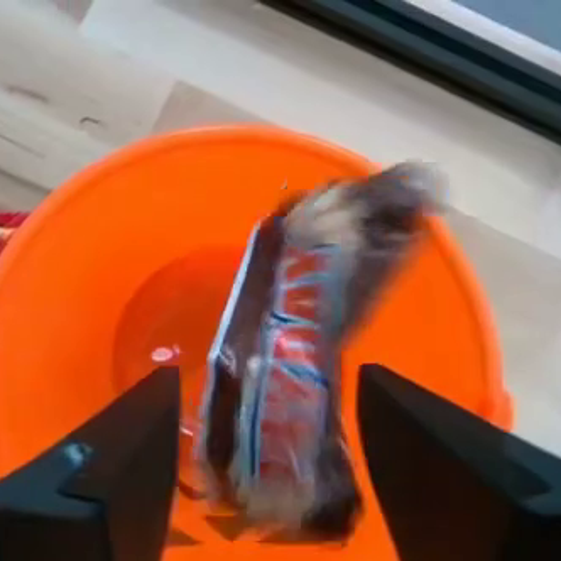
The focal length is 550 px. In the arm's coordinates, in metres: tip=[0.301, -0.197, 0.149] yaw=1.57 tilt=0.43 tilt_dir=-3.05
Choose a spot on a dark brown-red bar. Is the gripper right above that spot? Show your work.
Dark brown-red bar: pixel (284, 357)
Going straight down, the gripper lands at: (284, 392)
Offset right in the image ≈ 0.000 m
Offset up in the image ≈ 0.008 m
Image right, in the arm's axes = (cos(yaw), sin(yaw)) = (cos(1.57), sin(1.57)) = (0.001, 1.000)
Image up, in the arm's axes = (-sin(yaw), cos(yaw)) = (-1.000, 0.001)
Move = offset right * image right + offset up * image up = 0.000 * (0.001, 1.000) + 0.008 * (-1.000, 0.001) = (-0.008, 0.000) m
Target = tip + move = (0.301, -0.197) + (-0.008, 0.000) = (0.293, -0.197) m
Length of the move = sqrt((-0.008)^2 + 0.000^2) = 0.008 m
Lined up (within 0.02 m)? 0.008 < 0.02, so yes
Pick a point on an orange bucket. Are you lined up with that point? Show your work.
Orange bucket: pixel (31, 338)
Going straight down, the gripper lands at: (284, 392)
Offset right in the image ≈ -0.075 m
Offset up in the image ≈ 0.011 m
Image right, in the arm's axes = (cos(yaw), sin(yaw)) = (cos(1.57), sin(1.57)) = (0.001, 1.000)
Image up, in the arm's axes = (-sin(yaw), cos(yaw)) = (-1.000, 0.001)
Move = offset right * image right + offset up * image up = -0.075 * (0.001, 1.000) + 0.011 * (-1.000, 0.001) = (-0.011, -0.075) m
Target = tip + move = (0.301, -0.197) + (-0.011, -0.075) = (0.290, -0.272) m
Length of the move = sqrt((-0.011)^2 + (-0.075)^2) = 0.076 m
Lined up (within 0.02 m)? 0.076 >= 0.02, so no
